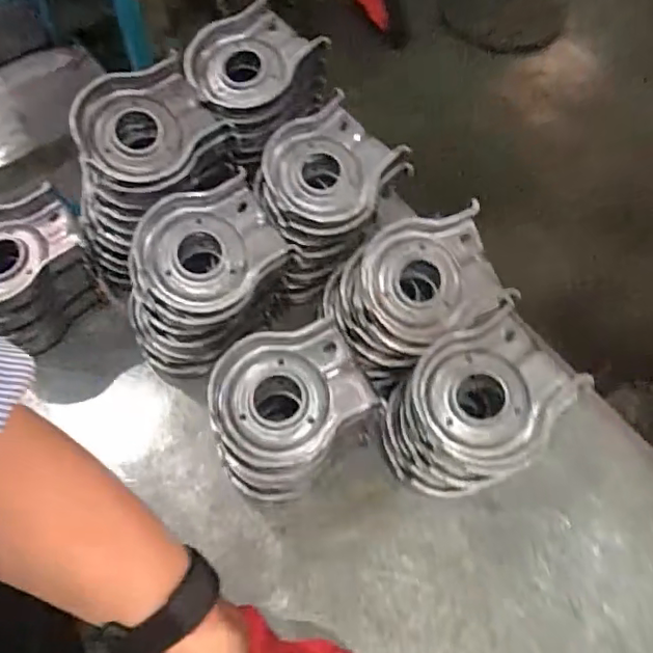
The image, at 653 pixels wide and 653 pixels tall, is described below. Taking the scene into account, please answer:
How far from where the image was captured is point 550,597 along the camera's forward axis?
1.636 feet

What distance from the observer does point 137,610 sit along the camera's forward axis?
0.988 feet

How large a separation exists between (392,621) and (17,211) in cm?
49.0

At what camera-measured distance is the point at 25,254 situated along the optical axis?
1.708ft

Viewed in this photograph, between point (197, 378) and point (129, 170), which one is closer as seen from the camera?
point (129, 170)

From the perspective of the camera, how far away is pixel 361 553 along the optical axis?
0.504 m

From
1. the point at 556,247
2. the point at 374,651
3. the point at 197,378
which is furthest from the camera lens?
the point at 556,247

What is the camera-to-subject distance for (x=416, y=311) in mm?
509

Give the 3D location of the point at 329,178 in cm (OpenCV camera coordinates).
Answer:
(0.1, -14.3, 56.6)

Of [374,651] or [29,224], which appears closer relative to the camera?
[374,651]

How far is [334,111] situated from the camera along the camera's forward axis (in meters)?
0.560

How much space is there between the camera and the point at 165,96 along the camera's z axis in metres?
0.540

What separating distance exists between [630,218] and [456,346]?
1669 mm

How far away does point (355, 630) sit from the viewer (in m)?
0.471

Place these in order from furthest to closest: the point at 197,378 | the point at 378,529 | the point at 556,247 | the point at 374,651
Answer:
the point at 556,247 > the point at 197,378 > the point at 378,529 > the point at 374,651

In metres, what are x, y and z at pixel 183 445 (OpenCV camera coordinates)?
(-0.135, 0.111, 0.541)

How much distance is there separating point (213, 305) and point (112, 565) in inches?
9.63

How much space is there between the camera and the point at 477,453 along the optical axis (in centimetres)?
45.5

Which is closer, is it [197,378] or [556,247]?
[197,378]

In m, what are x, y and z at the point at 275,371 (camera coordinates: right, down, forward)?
(-0.043, 0.035, 0.469)

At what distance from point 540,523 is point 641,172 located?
5.273ft

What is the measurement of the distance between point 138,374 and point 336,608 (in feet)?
0.944

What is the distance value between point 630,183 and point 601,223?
148 mm
